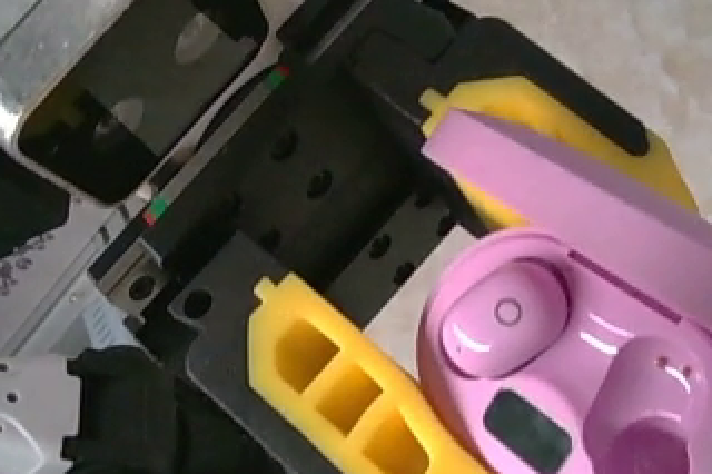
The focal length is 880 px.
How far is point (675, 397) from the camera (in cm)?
13.0
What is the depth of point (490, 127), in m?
0.12
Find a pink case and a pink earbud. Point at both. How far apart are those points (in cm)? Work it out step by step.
Pink case: at (577, 354), depth ≈ 13.7 cm
Pink earbud: at (512, 314), depth ≈ 13.9 cm
Gap in the image plane ≈ 1.2 cm
Depth gap = 13.9 - 13.7 = 0.2 cm
Distance = √(gap in the image plane² + depth gap²) = √(1.2² + 0.2²) = 1.2 cm
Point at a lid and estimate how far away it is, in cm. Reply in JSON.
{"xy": [650, 243], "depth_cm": 9.9}
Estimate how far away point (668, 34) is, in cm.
50.4
